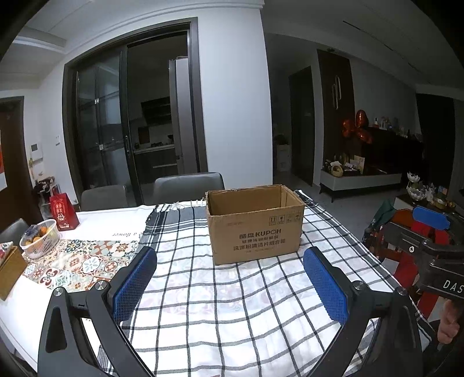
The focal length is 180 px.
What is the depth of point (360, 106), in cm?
206.5
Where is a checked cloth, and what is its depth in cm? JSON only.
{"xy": [202, 318], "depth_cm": 29.2}
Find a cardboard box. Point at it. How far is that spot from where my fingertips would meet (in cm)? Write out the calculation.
Where the fingertips would meet: pixel (229, 243), depth ≈ 13.1 cm
Cardboard box: pixel (257, 223), depth ≈ 39.4 cm
Forward = object depth − fingertip depth = 39.4 − 13.1 = 26.3 cm
Right of the fingertips ≈ 6.1 cm
Down from the fingertips ≈ 2.3 cm
Distance = √(forward² + right² + down²) = √(26.3² + 6.1² + 2.3²) = 27.1 cm
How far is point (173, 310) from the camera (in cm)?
30.9
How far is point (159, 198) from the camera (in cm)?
85.5
